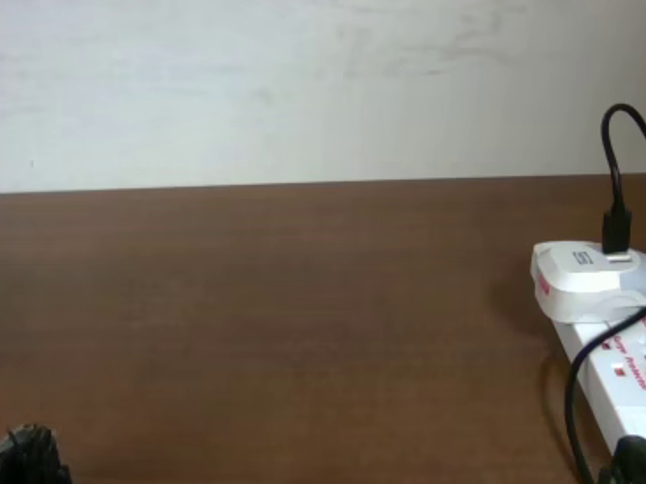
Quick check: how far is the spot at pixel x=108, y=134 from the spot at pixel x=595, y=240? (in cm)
Approx. 49.2 centimeters.
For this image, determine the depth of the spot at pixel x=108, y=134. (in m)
Approx. 0.611 meters.
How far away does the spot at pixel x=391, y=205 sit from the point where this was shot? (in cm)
Approx. 56.7 centimeters.
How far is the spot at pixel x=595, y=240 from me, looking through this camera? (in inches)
Approx. 19.1 inches.
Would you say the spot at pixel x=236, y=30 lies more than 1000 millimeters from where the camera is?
No.
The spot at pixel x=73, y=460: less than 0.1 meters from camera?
No.
